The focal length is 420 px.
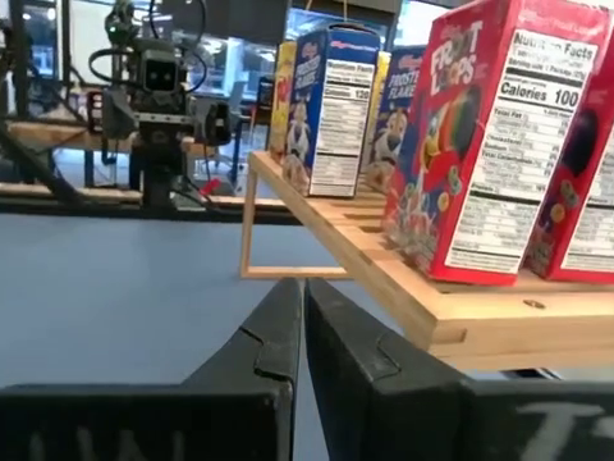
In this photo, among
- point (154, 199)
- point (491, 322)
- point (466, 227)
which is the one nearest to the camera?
point (491, 322)

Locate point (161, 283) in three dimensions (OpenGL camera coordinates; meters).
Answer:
(-0.192, -0.070, -0.531)

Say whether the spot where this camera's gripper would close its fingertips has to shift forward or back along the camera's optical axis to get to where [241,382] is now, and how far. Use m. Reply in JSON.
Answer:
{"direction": "back", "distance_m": 0.053}

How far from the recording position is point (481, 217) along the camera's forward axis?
0.202m

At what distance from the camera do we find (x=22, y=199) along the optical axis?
69.2 centimetres

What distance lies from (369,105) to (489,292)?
0.640 ft

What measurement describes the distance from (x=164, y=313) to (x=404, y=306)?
1.159 ft

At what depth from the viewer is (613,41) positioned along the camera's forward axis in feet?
0.677

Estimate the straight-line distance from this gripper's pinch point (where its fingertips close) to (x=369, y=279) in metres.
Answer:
0.116

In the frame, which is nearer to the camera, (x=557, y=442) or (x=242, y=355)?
(x=557, y=442)

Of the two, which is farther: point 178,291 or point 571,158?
point 178,291

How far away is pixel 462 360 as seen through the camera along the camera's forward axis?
0.590 feet

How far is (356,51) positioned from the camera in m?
0.331

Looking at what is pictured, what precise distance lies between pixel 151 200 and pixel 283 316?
73.4 centimetres

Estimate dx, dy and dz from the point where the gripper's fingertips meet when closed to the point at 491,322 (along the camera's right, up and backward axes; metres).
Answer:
(0.076, -0.020, -0.070)

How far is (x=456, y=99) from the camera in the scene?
0.210 metres

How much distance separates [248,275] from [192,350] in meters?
0.190

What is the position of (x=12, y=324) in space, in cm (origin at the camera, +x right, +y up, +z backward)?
(-30.4, -9.7, -39.9)

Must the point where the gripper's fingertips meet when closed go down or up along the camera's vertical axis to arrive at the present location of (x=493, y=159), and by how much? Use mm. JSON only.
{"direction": "up", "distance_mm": 50}

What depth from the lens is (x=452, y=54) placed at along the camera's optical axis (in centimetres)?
21.9

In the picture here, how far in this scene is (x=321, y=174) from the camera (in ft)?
1.140

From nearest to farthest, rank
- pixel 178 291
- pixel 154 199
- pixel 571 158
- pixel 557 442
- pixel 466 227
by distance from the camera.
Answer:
pixel 557 442 < pixel 466 227 < pixel 571 158 < pixel 178 291 < pixel 154 199

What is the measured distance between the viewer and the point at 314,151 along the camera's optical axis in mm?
343

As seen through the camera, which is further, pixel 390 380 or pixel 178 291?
pixel 178 291

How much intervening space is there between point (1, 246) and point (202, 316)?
0.325 meters

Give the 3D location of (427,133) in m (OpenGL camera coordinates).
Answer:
(0.065, 0.053, -0.233)

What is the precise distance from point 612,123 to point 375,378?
0.211 meters
